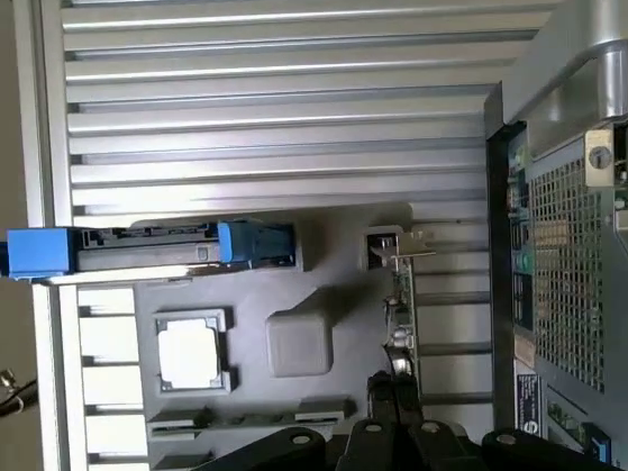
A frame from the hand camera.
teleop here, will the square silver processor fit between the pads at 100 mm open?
Yes.

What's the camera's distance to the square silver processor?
It's roughly 323 mm from the lens.

